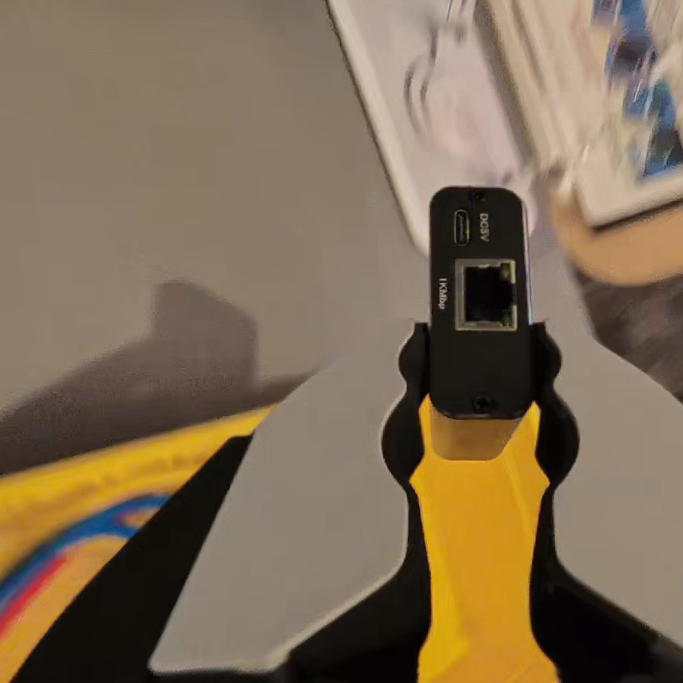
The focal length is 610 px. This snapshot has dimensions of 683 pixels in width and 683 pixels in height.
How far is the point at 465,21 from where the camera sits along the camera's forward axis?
1.618 feet

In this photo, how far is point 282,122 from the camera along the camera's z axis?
16.23 inches

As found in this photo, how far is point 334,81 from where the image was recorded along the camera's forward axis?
1.467 ft

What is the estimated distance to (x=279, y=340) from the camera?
0.377 meters

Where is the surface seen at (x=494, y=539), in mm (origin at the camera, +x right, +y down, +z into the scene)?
(101, 127, 370)

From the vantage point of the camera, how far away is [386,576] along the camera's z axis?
72 millimetres

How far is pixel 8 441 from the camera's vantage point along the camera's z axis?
29.7cm

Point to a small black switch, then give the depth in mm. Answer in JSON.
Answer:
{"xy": [480, 273], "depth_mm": 126}

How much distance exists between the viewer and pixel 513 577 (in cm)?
36.3

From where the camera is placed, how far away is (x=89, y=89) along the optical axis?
35.0cm
